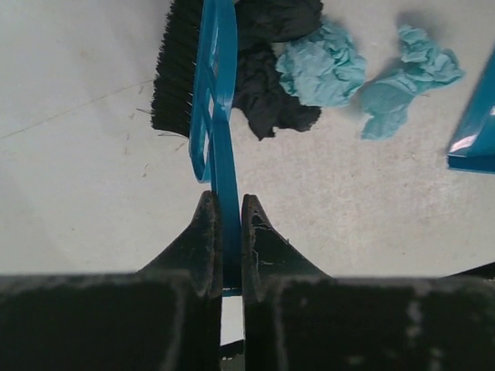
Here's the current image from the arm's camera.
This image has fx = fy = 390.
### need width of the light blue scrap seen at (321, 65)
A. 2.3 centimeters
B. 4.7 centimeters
B. 4.7 centimeters

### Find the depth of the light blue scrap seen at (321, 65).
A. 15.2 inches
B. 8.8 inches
B. 8.8 inches

